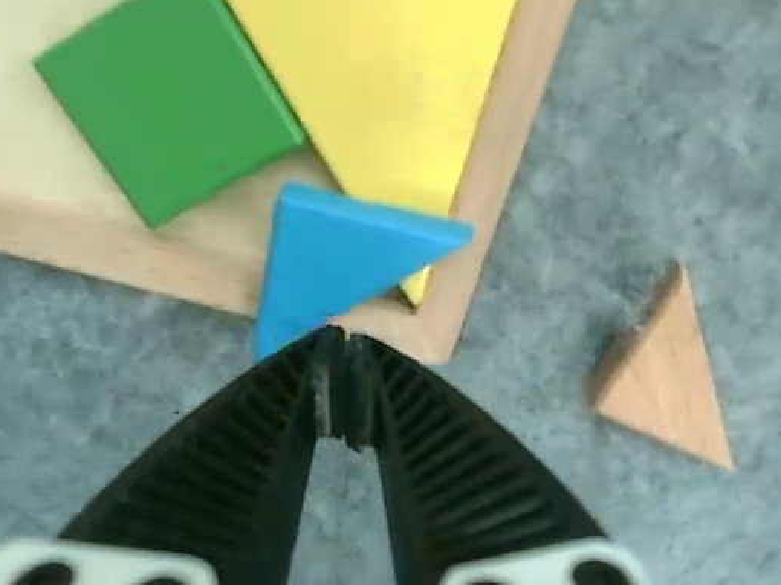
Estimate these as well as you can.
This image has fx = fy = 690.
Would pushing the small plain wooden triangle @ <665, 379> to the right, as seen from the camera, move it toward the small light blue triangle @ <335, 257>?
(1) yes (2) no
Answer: 2
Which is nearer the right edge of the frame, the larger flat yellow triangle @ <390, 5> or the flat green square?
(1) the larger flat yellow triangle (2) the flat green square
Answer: 1
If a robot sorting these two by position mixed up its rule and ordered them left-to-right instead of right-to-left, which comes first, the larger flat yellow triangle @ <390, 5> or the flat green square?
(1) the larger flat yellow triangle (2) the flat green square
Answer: 2
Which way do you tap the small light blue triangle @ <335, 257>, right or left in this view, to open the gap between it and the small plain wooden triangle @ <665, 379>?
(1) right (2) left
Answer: 2
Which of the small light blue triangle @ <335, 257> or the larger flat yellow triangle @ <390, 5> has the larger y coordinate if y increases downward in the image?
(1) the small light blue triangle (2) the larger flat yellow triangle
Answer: 1
